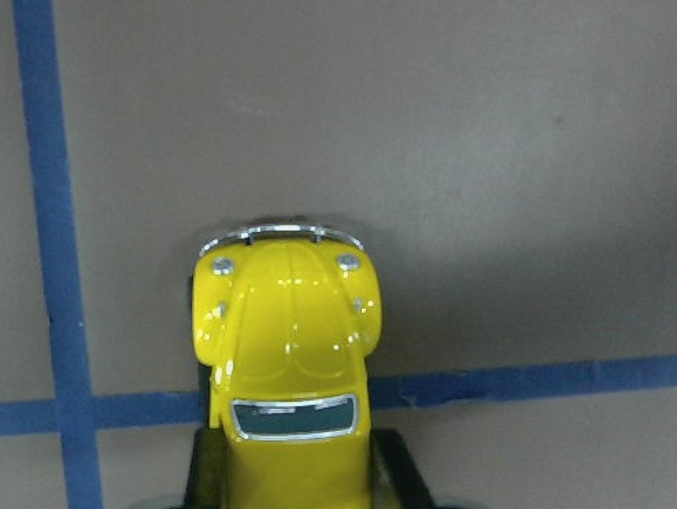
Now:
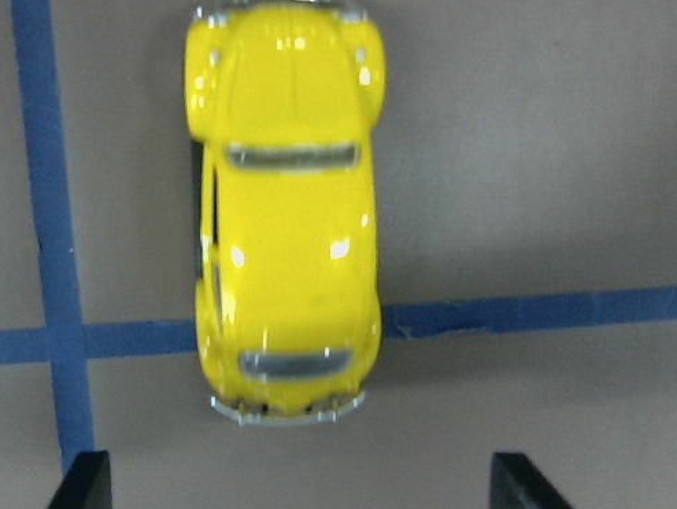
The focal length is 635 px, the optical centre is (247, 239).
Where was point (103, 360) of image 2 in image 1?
[112, 430]
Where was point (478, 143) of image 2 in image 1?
[481, 217]
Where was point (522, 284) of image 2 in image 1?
[525, 353]
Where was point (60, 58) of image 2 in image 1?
[70, 139]
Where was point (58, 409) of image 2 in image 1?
[68, 477]
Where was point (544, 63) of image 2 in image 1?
[546, 139]
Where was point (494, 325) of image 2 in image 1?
[496, 394]
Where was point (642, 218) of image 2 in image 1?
[643, 289]
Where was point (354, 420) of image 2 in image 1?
hidden
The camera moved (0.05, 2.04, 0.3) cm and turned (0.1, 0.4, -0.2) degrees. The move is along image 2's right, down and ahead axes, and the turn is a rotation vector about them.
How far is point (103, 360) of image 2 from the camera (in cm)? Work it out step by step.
Same point in image 1: (112, 430)
Lens distortion: small
Corrected for the turn = (112, 430) rotated by (-0.1, -0.4, 0.2) degrees = (107, 431)
Parallax in y = 431 − 360 = 71 px
Pixels from centre = 431 − 239 = 192 px
Depth = (focal length × move down − pixels from centre × move ahead) / parallax = (635 × 2.04 − 192 × 0.3) / 71 = (1295.4 − 57.6) / 71 = 1237.8 / 71 = 17.4 cm
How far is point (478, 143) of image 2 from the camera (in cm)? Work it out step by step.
Same point in image 1: (481, 217)
Lens distortion: small
Corrected for the turn = (481, 217) rotated by (-0.1, -0.4, 0.2) degrees = (476, 219)
Parallax in y = 219 − 143 = 76 px
Pixels from centre = 219 − 239 = -20 px
Depth = (focal length × move down − pixels from centre × move ahead) / parallax = (635 × 2.04 − (-20) × 0.3) / 76 = (1295.4 − (-6)) / 76 = 1301.4 / 76 = 17.1 cm
